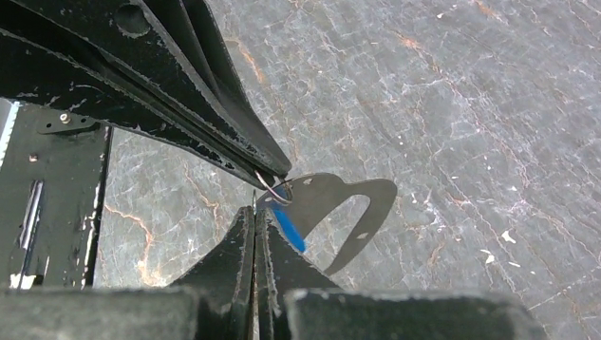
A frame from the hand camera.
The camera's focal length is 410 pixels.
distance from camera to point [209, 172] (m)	0.391
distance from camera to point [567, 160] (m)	0.378
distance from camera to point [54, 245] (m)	0.357
